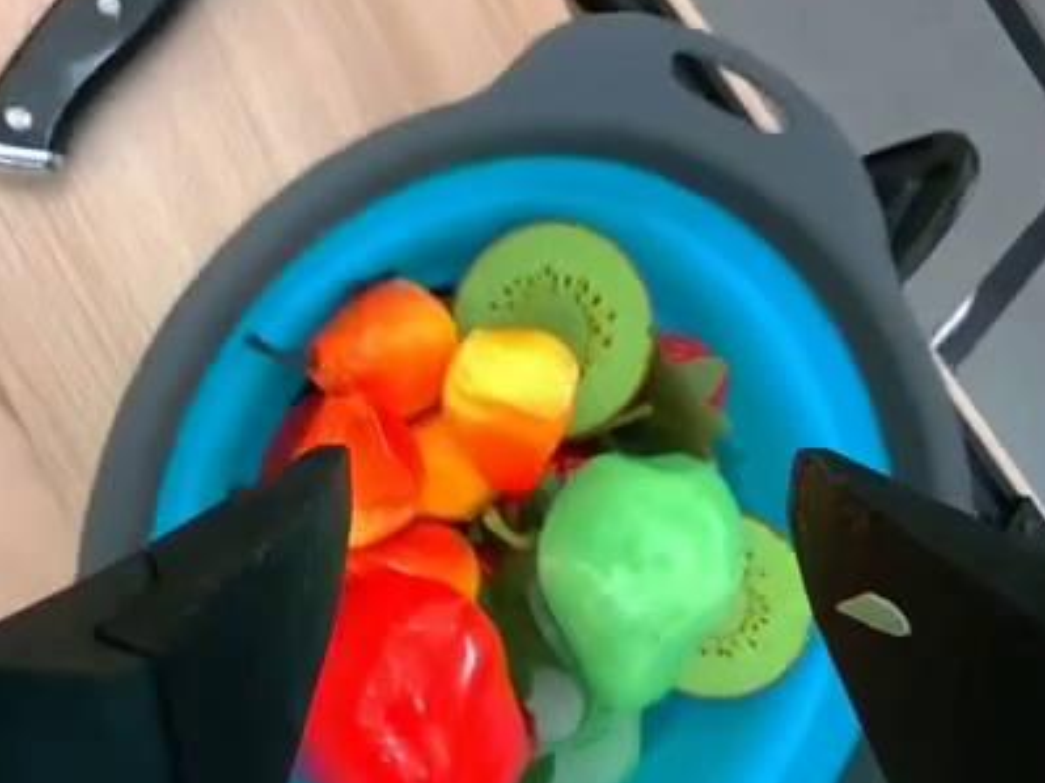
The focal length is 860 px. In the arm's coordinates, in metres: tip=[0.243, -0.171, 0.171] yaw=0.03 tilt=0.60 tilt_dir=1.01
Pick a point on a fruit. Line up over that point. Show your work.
Fruit: at (509, 404)
Spot straight below the gripper: (421, 467)
Offset right in the image ~ 0.015 m
Offset up in the image ~ 0.013 m
Image right, in the arm's axes = (cos(yaw), sin(yaw)) = (cos(0.03), sin(0.03)) = (1.000, 0.030)
Image up, in the arm's axes = (-sin(yaw), cos(yaw)) = (-0.030, 1.000)
Move = offset right * image right + offset up * image up = 0.015 * (1.000, 0.030) + 0.013 * (-0.030, 1.000) = (0.015, 0.013) m
New position = tip + move = (0.243, -0.171) + (0.015, 0.013) = (0.258, -0.158) m
Distance to move = sqrt(0.015**2 + 0.013**2) = 0.01985 m
Lined up before moving (within 0.02 m)? 0.01985 < 0.02, so yes
